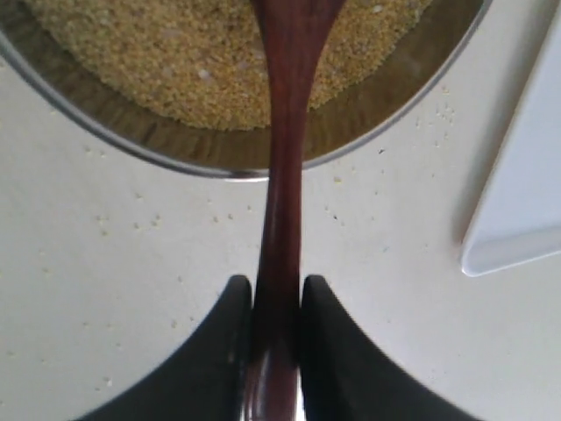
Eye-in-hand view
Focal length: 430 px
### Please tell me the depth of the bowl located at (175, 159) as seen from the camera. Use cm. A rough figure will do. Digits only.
11

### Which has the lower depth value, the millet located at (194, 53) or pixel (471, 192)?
millet located at (194, 53)

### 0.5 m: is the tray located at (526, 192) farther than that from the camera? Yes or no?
No

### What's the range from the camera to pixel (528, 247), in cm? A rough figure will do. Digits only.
34

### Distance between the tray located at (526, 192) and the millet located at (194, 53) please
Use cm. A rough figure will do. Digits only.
28

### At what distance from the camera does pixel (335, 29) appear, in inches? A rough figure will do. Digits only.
5

